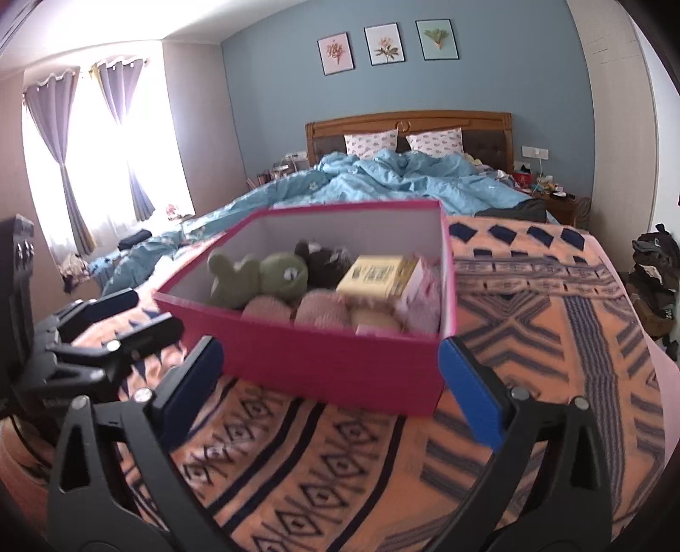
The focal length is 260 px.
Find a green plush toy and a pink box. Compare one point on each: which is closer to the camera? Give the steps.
Green plush toy: at (279, 277), depth ~ 29.3 cm
Pink box: at (386, 374), depth ~ 16.4 cm
Depths: 16.4 < 29.3
Closer to the camera: pink box
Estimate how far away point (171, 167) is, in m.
2.092
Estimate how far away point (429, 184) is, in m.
1.068
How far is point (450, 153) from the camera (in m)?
1.532
